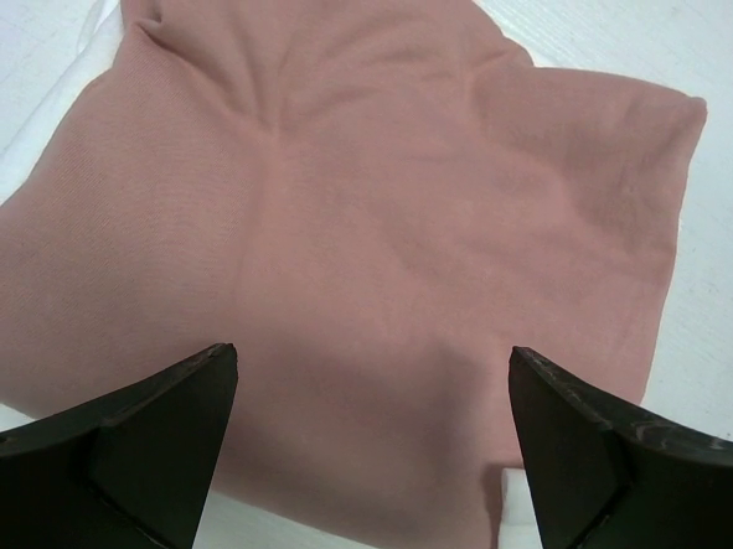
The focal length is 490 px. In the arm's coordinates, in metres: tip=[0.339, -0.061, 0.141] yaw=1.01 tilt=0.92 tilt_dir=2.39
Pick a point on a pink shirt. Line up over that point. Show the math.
Pink shirt: pixel (371, 210)
Spot straight below the gripper: (352, 348)
Gap right in the picture ≈ 0.009 m
Gap up in the picture ≈ 0.054 m
Picture right, in the arm's axes = (cos(yaw), sin(yaw)) = (cos(1.01), sin(1.01)) = (0.532, 0.847)
Picture up, in the arm's axes = (-sin(yaw), cos(yaw)) = (-0.847, 0.532)
Move = gap right · picture right + gap up · picture up = 0.009 · (0.532, 0.847) + 0.054 · (-0.847, 0.532) = (-0.041, 0.036) m
Goal = tip + move = (0.339, -0.061) + (-0.041, 0.036) = (0.298, -0.025) m
Distance to move = √((-0.041)² + 0.036²) = 0.055 m
Already lined up (within 0.02 m)? 0.055 ≥ 0.02, so no
